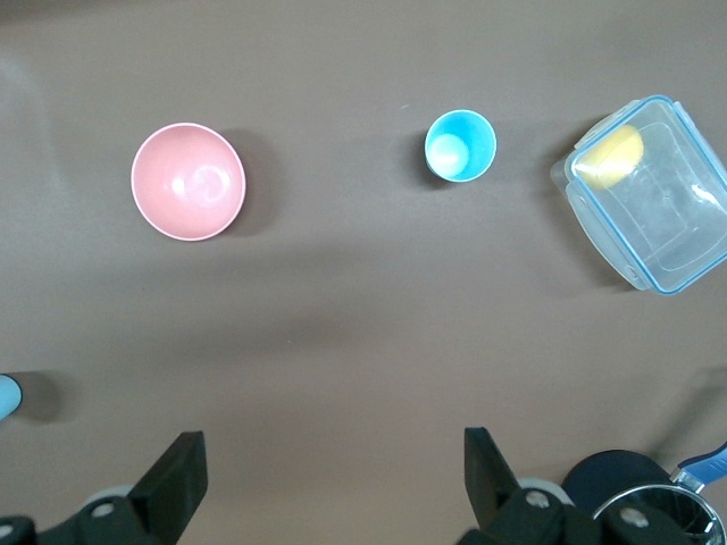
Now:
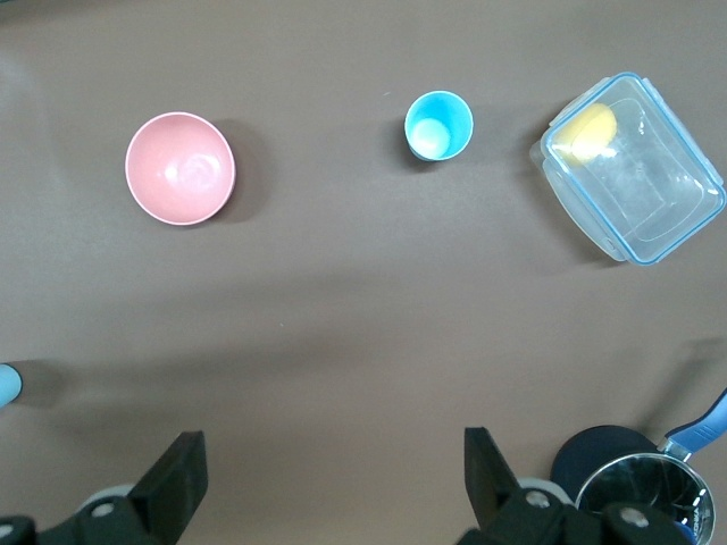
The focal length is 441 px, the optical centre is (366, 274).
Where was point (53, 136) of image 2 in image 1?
[55, 142]
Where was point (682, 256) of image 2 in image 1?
[702, 281]
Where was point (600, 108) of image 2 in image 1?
[629, 132]
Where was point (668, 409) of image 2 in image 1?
[680, 435]
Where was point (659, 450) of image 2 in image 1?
[672, 480]
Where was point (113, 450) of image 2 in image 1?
[114, 463]
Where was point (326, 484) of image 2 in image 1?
[331, 502]
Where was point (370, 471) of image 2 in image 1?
[377, 490]
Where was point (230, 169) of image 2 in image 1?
[240, 183]
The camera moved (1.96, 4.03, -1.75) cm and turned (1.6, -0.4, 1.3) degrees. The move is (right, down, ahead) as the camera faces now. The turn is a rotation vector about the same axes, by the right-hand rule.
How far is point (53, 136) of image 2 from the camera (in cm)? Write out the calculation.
Match in image 1: (55, 142)
Lens distortion: small
Without the rotation = (55, 142) rotated by (-1.6, 0.4, -1.3) degrees = (59, 163)
Disparity in y = 163 − 136 = 27 px
Pixels from centre = 163 − 274 = -111 px
Depth = (focal length × move down − pixels from centre × move ahead) / disparity = (441 × 4.03 − (-111) × (-1.75)) / 27 = (1777.23 − 194.25) / 27 = 1582.98 / 27 = 58.6 cm
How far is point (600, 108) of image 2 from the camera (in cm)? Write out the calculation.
Match in image 1: (629, 132)
Lens distortion: small
Without the rotation = (629, 132) rotated by (-1.6, 0.4, -1.3) degrees = (628, 139)
Disparity in y = 139 − 108 = 31 px
Pixels from centre = 139 − 274 = -135 px
Depth = (focal length × move down − pixels from centre × move ahead) / disparity = (441 × 4.03 − (-135) × (-1.75)) / 31 = (1777.23 − 236.25) / 31 = 1540.98 / 31 = 49.7 cm
